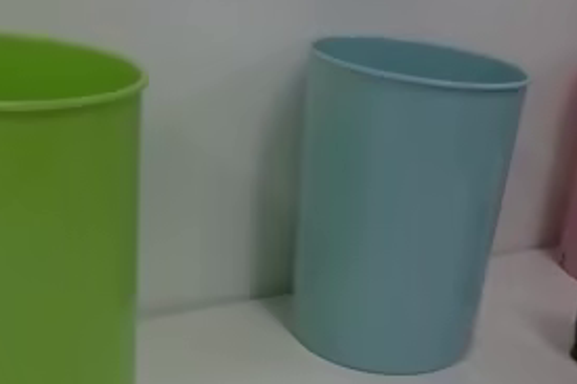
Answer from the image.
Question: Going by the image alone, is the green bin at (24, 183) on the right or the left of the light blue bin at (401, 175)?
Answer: Left

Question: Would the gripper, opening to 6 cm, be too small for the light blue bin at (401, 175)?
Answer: Yep

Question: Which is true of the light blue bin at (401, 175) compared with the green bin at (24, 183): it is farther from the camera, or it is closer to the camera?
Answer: Farther

